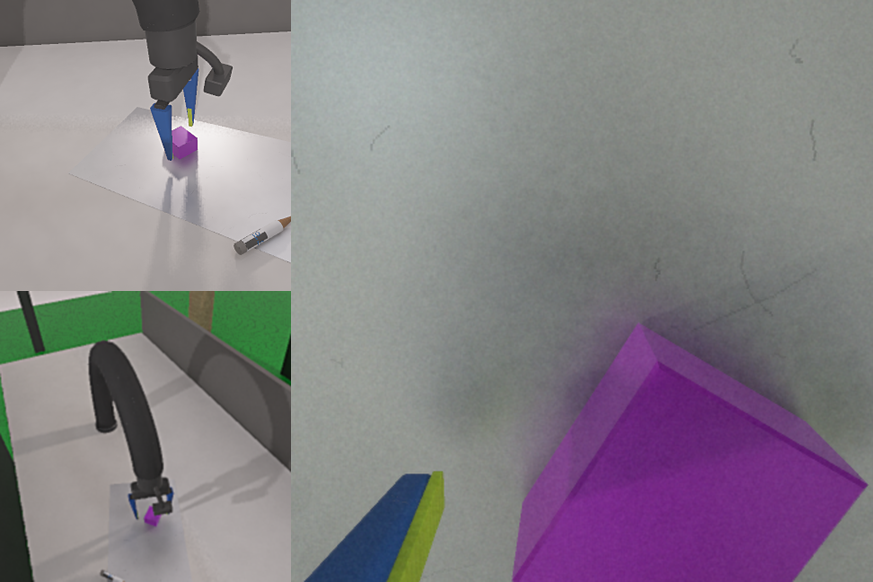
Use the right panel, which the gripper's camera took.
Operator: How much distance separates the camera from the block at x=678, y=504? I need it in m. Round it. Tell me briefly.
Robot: Estimated at 0.10 m.
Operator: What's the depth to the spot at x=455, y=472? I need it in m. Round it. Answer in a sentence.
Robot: I'd say 0.13 m.
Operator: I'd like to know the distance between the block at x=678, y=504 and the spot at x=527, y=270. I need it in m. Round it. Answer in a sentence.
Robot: The distance is about 0.05 m.
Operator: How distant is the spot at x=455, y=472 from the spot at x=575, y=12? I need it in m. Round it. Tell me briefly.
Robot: Just about 0.09 m.
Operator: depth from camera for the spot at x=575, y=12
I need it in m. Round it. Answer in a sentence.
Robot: I'd say 0.11 m.
